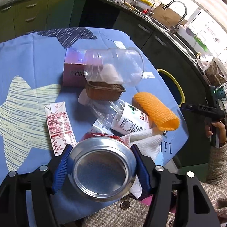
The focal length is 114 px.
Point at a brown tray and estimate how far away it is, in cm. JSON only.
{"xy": [104, 91], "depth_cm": 18.1}
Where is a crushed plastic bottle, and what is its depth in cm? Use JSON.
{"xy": [120, 115], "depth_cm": 19.8}
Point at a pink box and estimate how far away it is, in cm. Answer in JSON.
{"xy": [72, 73], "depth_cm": 20.8}
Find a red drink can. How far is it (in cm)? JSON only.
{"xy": [102, 166], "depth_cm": 8.5}
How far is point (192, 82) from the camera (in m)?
0.60
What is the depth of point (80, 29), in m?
0.33
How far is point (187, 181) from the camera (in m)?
0.05
